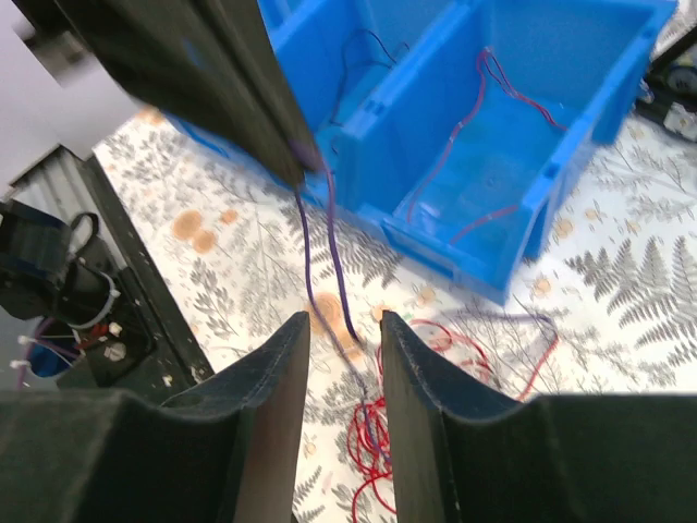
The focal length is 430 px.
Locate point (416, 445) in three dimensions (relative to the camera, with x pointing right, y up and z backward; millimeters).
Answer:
(10, -27, -65)

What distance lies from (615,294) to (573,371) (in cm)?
7.1

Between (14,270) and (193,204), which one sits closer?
(14,270)

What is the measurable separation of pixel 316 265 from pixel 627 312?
0.267m

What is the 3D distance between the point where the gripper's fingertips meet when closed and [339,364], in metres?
0.232

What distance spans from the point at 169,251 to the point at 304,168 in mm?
402

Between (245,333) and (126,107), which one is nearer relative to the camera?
(245,333)

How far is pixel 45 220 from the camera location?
0.386 m

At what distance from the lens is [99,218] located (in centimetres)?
55.9

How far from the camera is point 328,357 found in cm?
37.7

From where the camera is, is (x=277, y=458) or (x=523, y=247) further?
(x=523, y=247)

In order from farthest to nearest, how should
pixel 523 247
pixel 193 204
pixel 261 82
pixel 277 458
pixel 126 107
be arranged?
1. pixel 126 107
2. pixel 193 204
3. pixel 523 247
4. pixel 261 82
5. pixel 277 458

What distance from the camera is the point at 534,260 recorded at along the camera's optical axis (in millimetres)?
363

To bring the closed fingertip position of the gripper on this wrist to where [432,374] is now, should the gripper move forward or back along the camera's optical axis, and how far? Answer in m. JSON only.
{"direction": "back", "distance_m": 0.059}

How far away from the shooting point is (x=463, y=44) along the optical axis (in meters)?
0.376

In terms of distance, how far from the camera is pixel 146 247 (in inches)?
19.83

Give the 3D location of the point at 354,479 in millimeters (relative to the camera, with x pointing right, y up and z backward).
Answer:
(4, -164, -326)

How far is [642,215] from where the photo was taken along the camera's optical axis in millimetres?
353

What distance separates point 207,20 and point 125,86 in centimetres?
5.3

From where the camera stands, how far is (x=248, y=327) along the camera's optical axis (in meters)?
0.414

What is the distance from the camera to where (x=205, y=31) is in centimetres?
11.3

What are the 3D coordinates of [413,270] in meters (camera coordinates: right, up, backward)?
(0.059, -0.004, -0.391)

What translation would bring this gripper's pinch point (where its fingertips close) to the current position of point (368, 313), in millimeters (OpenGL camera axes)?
(19, -23, -236)

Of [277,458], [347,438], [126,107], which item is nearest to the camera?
[277,458]

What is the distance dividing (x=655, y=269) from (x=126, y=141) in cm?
65.5

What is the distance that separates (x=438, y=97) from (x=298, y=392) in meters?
0.346

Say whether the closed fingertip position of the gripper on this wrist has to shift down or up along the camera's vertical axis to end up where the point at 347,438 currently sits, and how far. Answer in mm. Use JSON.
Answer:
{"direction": "down", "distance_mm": 118}
